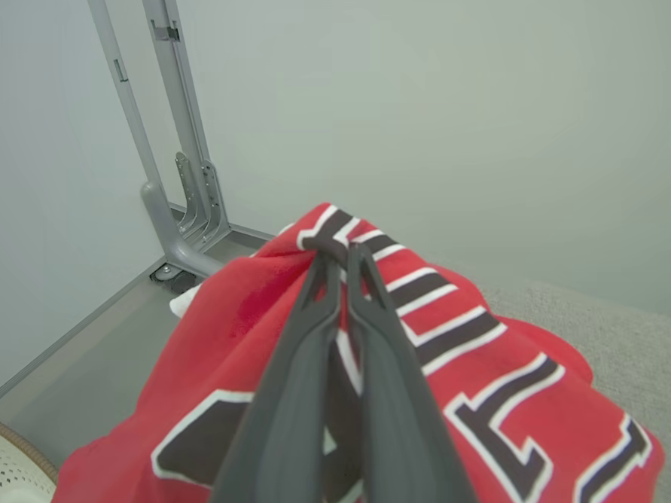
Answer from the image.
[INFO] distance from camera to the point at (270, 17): 22.0 inches.
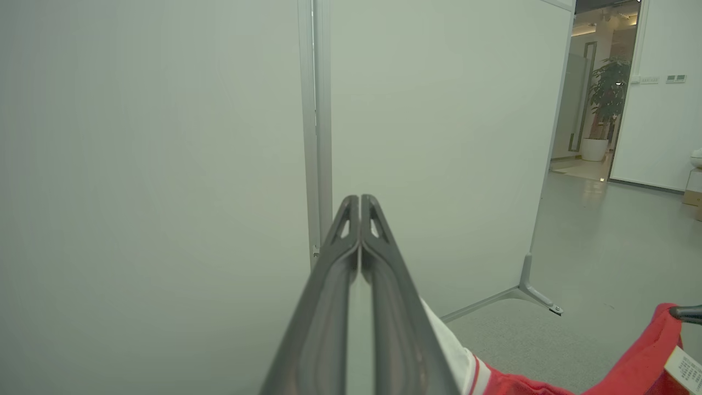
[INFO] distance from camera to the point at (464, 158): 35.0 inches.
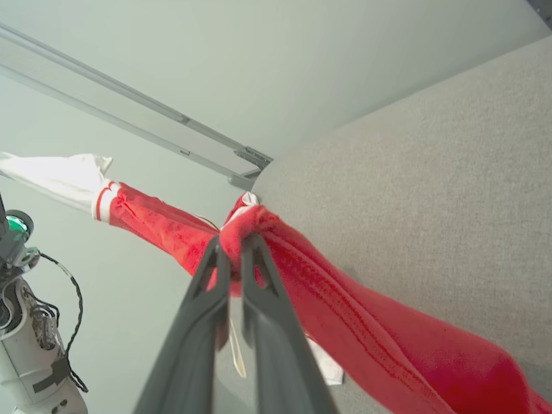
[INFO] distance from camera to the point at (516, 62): 16.8 inches.
